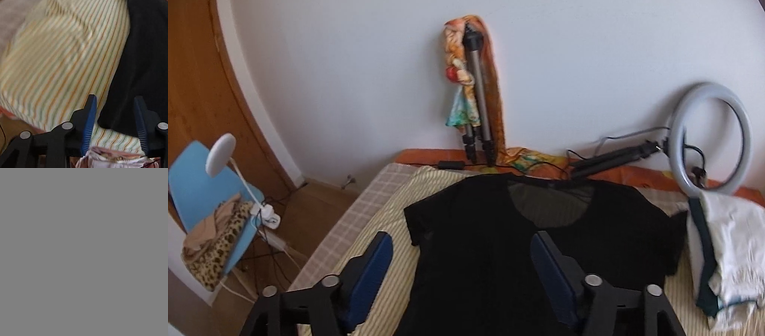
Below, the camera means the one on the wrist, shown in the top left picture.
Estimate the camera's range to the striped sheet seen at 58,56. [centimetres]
approx. 20.0 cm

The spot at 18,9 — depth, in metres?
approx. 0.247 m

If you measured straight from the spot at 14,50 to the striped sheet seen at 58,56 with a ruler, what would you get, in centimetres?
approx. 8.3 cm

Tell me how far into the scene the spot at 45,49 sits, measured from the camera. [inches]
approx. 8.1 in

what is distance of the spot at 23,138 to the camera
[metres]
approx. 0.076 m

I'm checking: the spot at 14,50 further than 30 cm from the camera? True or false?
false

